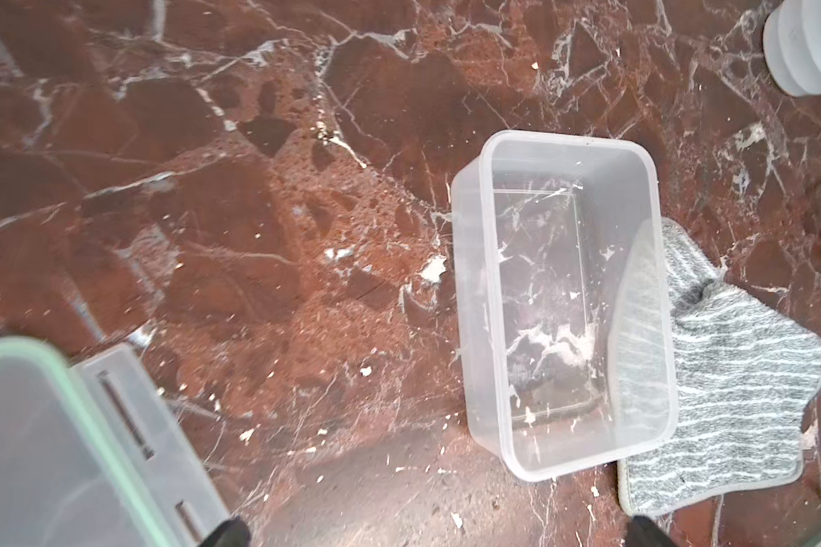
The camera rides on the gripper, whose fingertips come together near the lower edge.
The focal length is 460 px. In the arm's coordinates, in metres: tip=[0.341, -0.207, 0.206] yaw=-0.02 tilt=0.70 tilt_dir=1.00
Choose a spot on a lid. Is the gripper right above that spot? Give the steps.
Lid: at (4, 494)
Where the gripper would land: (304, 411)
Offset right in the picture ~ -0.137 m
Offset up in the picture ~ -0.029 m
Picture right, in the arm's axes = (cos(yaw), sin(yaw)) = (cos(-0.02), sin(-0.02)) = (1.000, -0.020)
Picture up, in the arm's axes = (-sin(yaw), cos(yaw)) = (0.020, 1.000)
Move = offset right * picture right + offset up * picture up = -0.137 * (1.000, -0.020) + (-0.029) * (0.020, 1.000) = (-0.138, -0.026) m
New position = tip + move = (0.341, -0.207) + (-0.138, -0.026) = (0.203, -0.233) m
Length of the move = sqrt((-0.138)**2 + (-0.026)**2) = 0.140 m
Lined up (within 0.02 m)? 0.140 >= 0.02, so no
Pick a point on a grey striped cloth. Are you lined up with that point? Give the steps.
Grey striped cloth: at (747, 358)
Where the gripper would land: (304, 411)
Offset right in the picture ~ 0.370 m
Offset up in the picture ~ 0.025 m
Picture right, in the arm's axes = (cos(yaw), sin(yaw)) = (cos(-0.02), sin(-0.02)) = (1.000, -0.020)
Picture up, in the arm's axes = (-sin(yaw), cos(yaw)) = (0.020, 1.000)
Move = offset right * picture right + offset up * picture up = 0.370 * (1.000, -0.020) + 0.025 * (0.020, 1.000) = (0.370, 0.018) m
New position = tip + move = (0.341, -0.207) + (0.370, 0.018) = (0.711, -0.189) m
Length of the move = sqrt(0.370**2 + 0.018**2) = 0.370 m
Lined up (within 0.02 m)? 0.370 >= 0.02, so no
